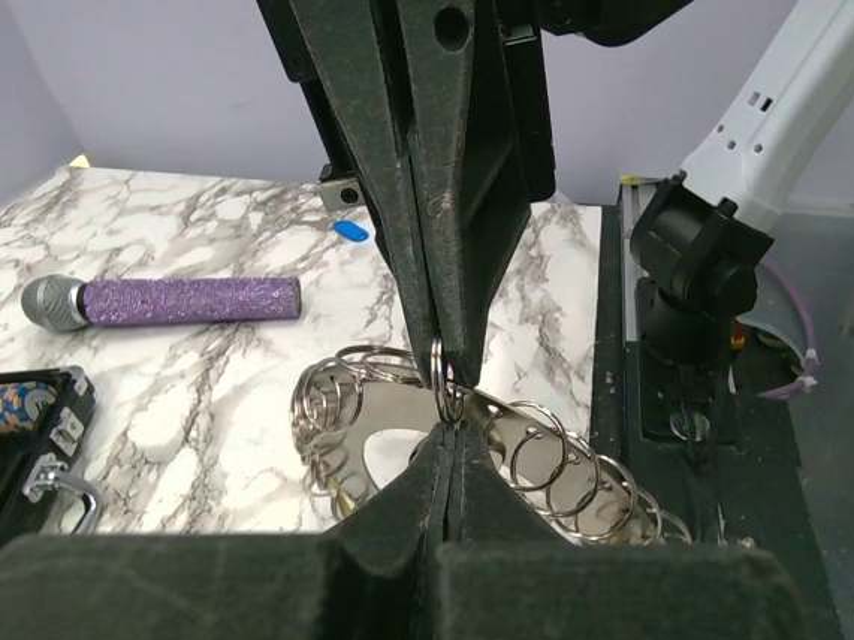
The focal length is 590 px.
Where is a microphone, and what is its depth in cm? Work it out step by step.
Location: (57, 302)
Endpoints: (21, 303), (299, 303)
Apparent size = 299 - 21 = 278 px
Physical size ≈ 23.7 cm
Depth = focal length * physical size / apparent size = 590 * 23.7 / 278 = 50.3 cm
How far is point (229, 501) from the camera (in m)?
0.405
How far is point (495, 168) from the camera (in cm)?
16.0
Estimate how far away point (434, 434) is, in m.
0.138
